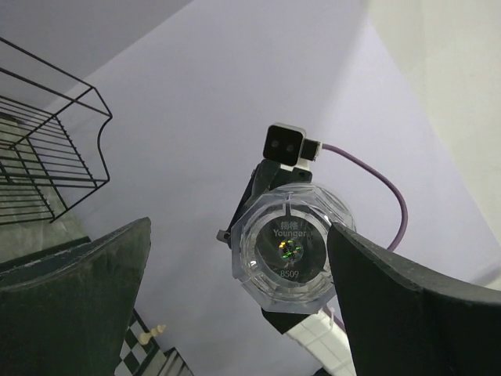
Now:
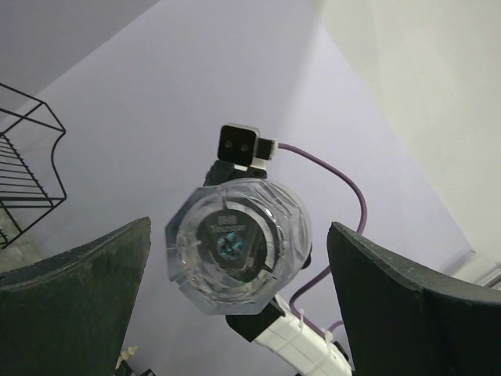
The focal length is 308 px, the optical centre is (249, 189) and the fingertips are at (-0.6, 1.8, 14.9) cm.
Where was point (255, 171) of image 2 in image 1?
[301, 172]
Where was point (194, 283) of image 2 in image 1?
[255, 282]
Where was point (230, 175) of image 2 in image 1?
[276, 174]
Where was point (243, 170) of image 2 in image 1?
[288, 170]
